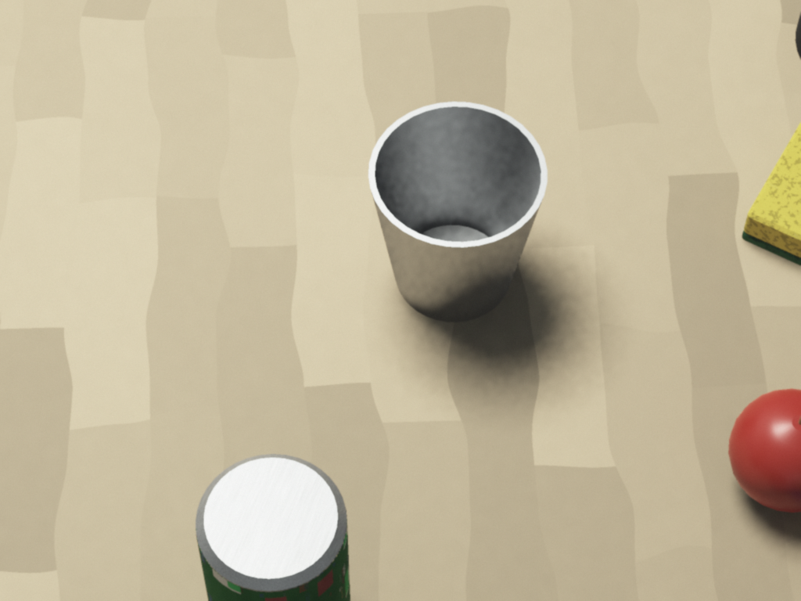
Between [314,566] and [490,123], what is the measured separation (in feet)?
0.92

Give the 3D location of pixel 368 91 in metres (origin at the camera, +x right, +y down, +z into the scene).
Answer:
(-0.018, -0.119, 1.155)

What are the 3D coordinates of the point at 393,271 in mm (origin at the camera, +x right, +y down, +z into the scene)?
(-4, -16, 1074)

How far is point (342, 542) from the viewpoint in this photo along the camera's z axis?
87.4 centimetres

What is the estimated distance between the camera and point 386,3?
1190 mm

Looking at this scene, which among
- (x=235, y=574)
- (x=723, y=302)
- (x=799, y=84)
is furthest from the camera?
(x=799, y=84)

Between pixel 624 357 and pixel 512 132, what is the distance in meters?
0.13

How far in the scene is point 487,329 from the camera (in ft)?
3.51

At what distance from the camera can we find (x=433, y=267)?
1013 mm

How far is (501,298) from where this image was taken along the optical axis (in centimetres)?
107.6

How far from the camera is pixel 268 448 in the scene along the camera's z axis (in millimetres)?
1032

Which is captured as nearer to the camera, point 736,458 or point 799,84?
point 736,458

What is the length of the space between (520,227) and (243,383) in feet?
0.56

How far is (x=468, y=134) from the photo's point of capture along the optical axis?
104.8cm

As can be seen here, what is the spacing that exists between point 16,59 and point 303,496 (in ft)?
1.33

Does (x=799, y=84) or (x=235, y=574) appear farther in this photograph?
(x=799, y=84)

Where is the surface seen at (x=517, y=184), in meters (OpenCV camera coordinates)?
(0.061, -0.060, 1.049)

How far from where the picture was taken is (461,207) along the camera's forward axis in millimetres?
1090

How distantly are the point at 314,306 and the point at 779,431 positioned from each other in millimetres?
257

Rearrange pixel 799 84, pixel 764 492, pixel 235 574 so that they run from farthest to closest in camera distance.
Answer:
pixel 799 84 → pixel 764 492 → pixel 235 574

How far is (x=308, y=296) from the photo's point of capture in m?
1.08

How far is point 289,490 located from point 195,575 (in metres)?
0.13

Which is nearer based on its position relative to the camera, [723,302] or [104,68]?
[723,302]
